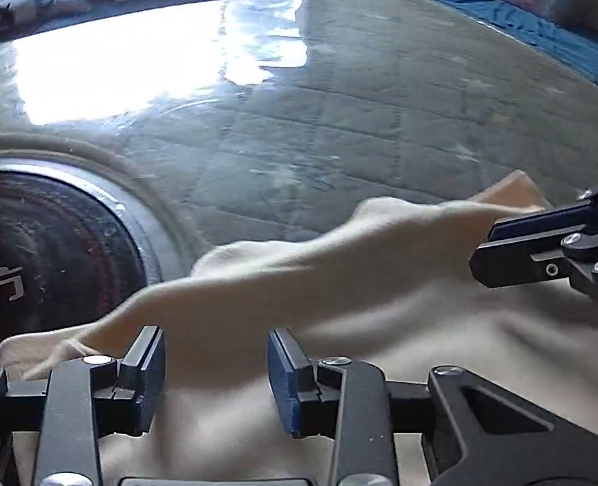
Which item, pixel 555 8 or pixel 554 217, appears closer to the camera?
pixel 554 217

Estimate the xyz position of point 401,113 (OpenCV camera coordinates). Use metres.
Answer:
(0.077, -0.093, 0.362)

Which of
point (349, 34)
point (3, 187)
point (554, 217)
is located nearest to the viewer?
point (554, 217)

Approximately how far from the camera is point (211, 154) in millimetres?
302

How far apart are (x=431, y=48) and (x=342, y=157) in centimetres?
24.3

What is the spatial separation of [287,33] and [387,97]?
149 millimetres

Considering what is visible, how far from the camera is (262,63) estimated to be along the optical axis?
0.409 metres

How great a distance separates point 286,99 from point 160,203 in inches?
5.66

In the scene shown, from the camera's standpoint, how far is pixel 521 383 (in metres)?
0.185

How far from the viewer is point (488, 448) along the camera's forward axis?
0.072 m

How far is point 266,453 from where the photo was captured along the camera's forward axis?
0.156 meters

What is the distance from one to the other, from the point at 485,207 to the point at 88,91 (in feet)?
0.963

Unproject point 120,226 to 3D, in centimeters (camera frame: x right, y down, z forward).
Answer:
(-9.1, -0.8, 25.3)

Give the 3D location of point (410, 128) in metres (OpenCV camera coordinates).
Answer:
(0.079, -0.078, 0.348)

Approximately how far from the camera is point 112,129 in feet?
1.037

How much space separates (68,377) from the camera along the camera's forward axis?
0.091 metres

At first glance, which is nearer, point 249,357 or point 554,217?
point 249,357

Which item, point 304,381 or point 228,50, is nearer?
point 304,381

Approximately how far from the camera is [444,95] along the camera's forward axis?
1.298ft

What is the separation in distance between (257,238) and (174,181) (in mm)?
66

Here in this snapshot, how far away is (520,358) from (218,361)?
12.0 cm

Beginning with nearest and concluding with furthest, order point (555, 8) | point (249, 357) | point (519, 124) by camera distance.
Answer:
point (249, 357), point (519, 124), point (555, 8)

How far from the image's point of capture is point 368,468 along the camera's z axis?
7.0 cm
